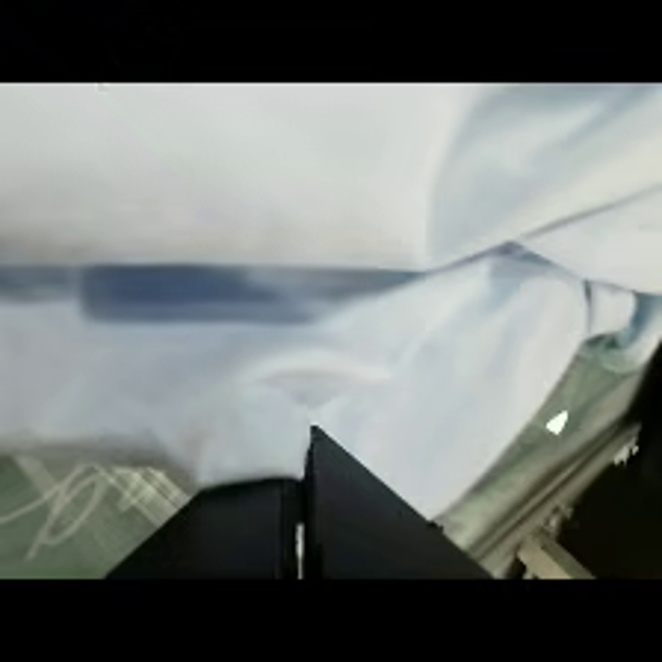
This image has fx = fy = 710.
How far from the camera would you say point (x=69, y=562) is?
167 millimetres.

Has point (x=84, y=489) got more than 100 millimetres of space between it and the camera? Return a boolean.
True

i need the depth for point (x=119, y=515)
172 millimetres.

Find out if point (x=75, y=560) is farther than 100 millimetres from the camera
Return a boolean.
True

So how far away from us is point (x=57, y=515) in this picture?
158 millimetres.

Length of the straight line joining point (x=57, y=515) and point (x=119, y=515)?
18 millimetres.

